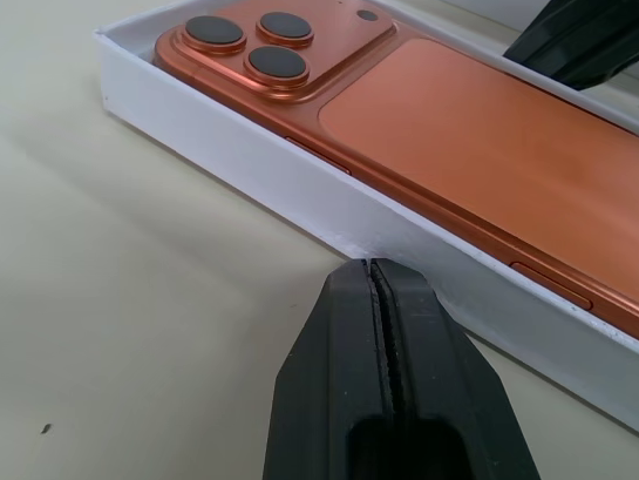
(1) What's the as-the-crow-flies distance from the point at x=468, y=229 to the point at x=15, y=164?
Options: 4.0 inches | 7.9 inches
Solution: 4.0 inches
(2) Depth to the point at x=435, y=325, please.
Options: 1.4 inches | 2.7 inches
Solution: 2.7 inches
(3) Estimate the distance that separates the point at x=577, y=41 and the point at x=49, y=466.
Options: 7.5 inches | 1.6 inches | 3.5 inches
Solution: 7.5 inches
(4) Camera-to-point at x=417, y=331 range?
Options: 0.8 inches | 1.4 inches | 2.6 inches
Solution: 2.6 inches
